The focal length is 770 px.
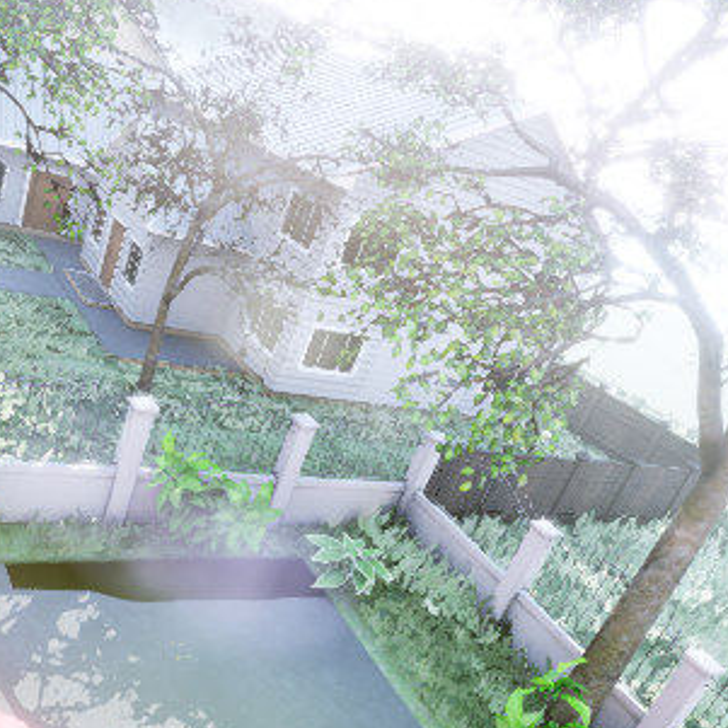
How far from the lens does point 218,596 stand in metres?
12.7

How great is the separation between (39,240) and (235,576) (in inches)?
740

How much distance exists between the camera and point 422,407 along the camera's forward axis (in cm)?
2469

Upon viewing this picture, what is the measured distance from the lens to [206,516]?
1294cm

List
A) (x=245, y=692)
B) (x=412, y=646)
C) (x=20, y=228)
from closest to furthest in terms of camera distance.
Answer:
(x=245, y=692), (x=412, y=646), (x=20, y=228)

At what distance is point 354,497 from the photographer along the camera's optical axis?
1621 cm

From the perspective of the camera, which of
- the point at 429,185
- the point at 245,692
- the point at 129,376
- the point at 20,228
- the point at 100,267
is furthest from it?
the point at 20,228

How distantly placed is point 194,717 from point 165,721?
443 millimetres

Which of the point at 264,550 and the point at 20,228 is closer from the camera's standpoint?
the point at 264,550

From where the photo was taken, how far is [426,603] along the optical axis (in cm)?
1452

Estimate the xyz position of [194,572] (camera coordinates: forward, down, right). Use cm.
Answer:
(1298, 365, -300)

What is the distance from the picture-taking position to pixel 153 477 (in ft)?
43.4

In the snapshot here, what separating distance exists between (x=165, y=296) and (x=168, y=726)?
1043 cm

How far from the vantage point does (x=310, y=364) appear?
2164 cm

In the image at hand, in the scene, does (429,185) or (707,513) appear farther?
(429,185)

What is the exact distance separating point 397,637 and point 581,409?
17.6 m

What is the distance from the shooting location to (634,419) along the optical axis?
90.4 ft

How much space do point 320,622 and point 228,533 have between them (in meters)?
2.23

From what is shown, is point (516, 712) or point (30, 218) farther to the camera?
point (30, 218)

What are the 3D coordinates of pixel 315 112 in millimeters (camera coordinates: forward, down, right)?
(23712, -7371, -1625)

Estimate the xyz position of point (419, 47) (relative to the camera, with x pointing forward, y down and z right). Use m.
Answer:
(14.43, -5.51, 0.84)

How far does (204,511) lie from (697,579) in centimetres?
1391

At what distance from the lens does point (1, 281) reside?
22.0 meters
